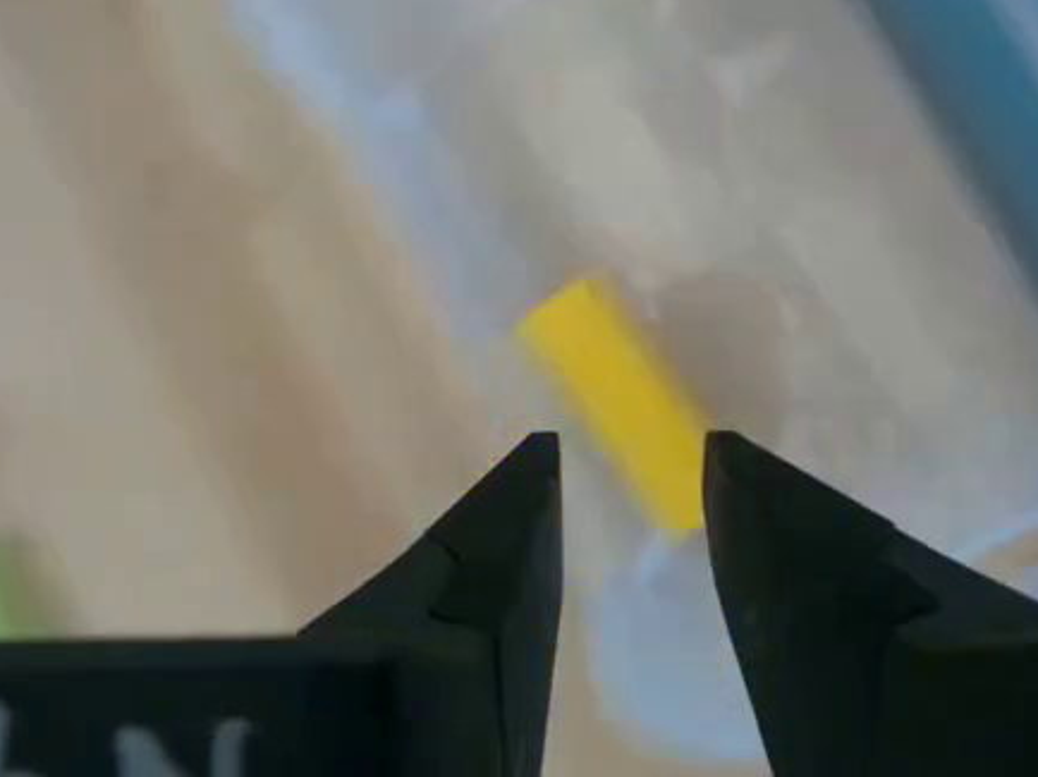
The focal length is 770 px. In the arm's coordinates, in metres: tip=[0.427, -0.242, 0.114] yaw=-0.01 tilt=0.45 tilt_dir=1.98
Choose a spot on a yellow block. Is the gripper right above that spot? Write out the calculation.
Yellow block: pixel (615, 400)
Where the gripper would land: (675, 433)
Error right in the image ≈ -0.015 m
Error up in the image ≈ 0.009 m
Image right, in the arm's axes = (cos(yaw), sin(yaw)) = (cos(-0.01), sin(-0.01)) = (1.000, -0.010)
Image up, in the arm's axes = (-sin(yaw), cos(yaw)) = (0.010, 1.000)
Move = error right × image right + error up × image up = -0.015 × (1.000, -0.010) + 0.009 × (0.010, 1.000) = (-0.015, 0.009) m
Goal = tip + move = (0.427, -0.242) + (-0.015, 0.009) = (0.412, -0.233) m
Distance to move = √((-0.015)² + 0.009²) = 0.017 m
Lined up (within 0.02 m)? 0.017 < 0.02, so yes
